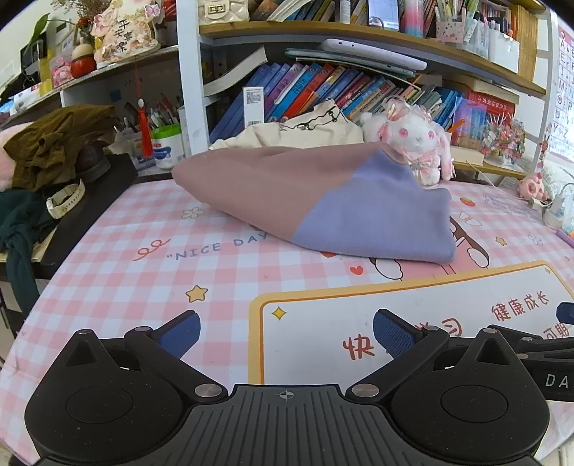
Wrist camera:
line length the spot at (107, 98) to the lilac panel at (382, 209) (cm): 89.3
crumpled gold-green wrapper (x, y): No crumpled gold-green wrapper visible
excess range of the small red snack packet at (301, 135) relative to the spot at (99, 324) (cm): Can't see any small red snack packet
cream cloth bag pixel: (305, 129)
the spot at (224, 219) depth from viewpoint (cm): 40.9
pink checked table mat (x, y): (144, 272)
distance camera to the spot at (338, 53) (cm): 43.8
